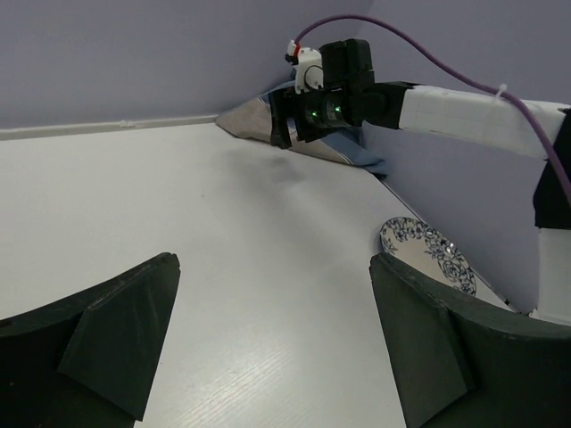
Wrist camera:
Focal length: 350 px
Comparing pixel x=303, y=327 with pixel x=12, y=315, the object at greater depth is pixel x=303, y=327.
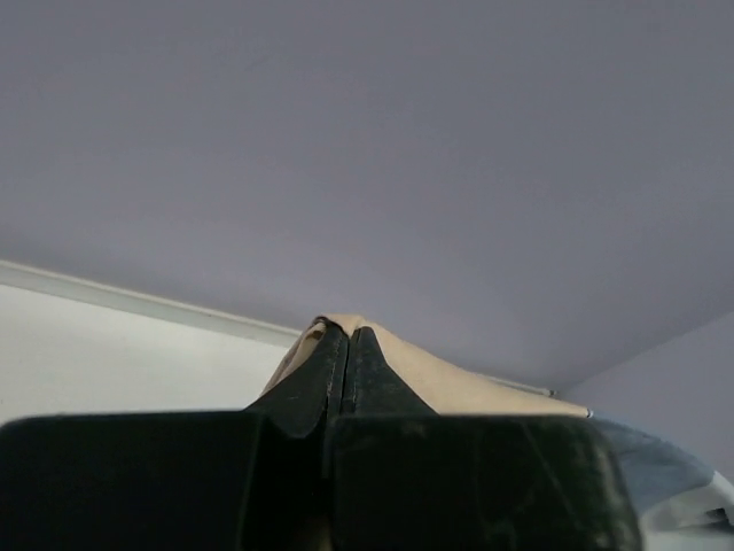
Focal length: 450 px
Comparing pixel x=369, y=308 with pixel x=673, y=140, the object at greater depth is pixel x=369, y=308.
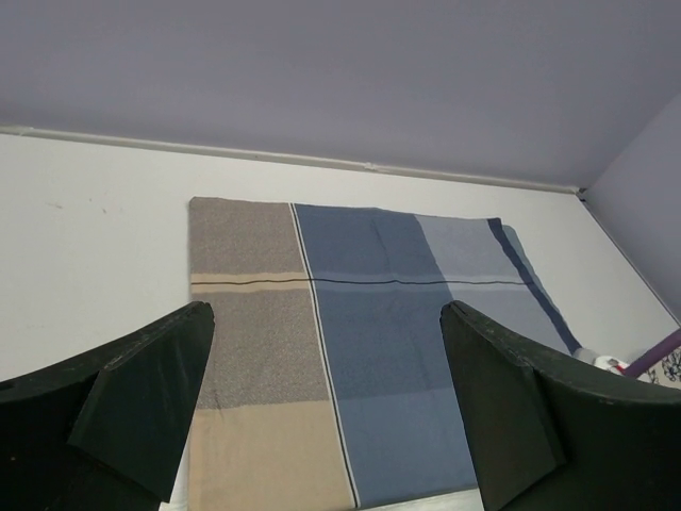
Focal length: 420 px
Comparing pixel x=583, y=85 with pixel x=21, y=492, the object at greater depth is pixel x=583, y=85.
